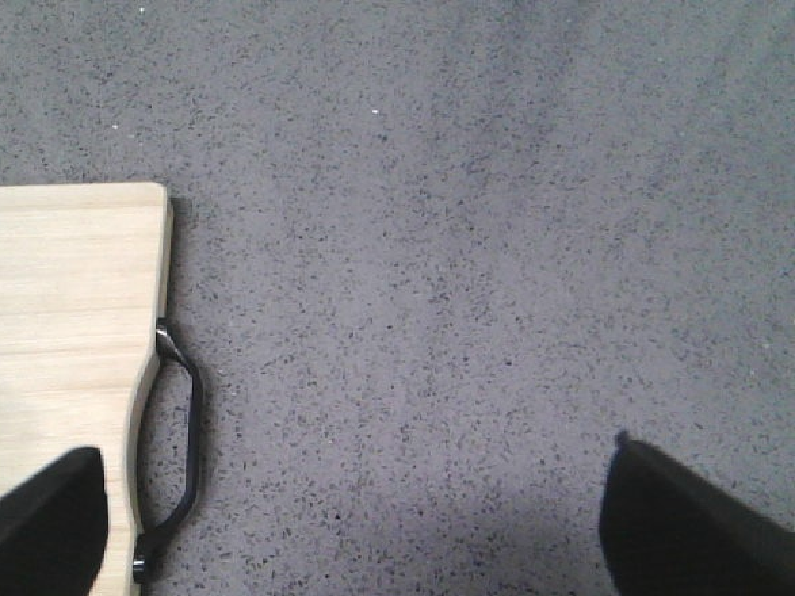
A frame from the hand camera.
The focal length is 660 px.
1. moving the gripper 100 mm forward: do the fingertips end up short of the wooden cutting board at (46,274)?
Yes
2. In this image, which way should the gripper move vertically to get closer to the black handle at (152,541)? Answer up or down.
Down
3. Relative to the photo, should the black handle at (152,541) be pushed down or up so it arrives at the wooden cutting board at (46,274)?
Up
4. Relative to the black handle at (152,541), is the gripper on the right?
Yes
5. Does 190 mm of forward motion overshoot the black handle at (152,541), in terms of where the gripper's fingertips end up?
Yes
